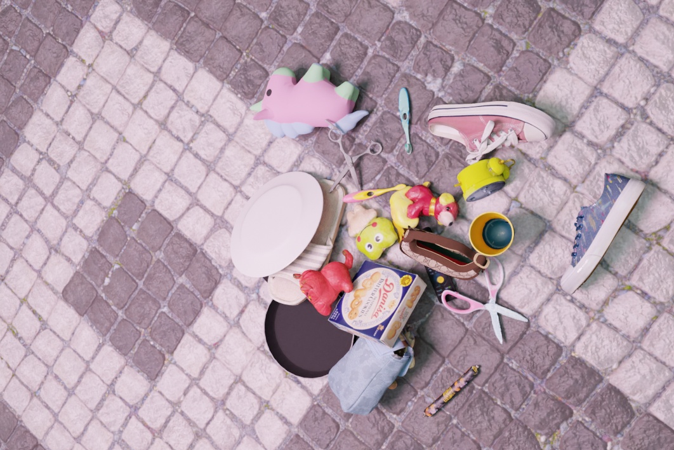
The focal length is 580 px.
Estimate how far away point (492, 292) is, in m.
1.112
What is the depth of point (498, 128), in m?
1.037
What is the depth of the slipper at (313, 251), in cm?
118.6
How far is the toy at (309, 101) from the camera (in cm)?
118.2
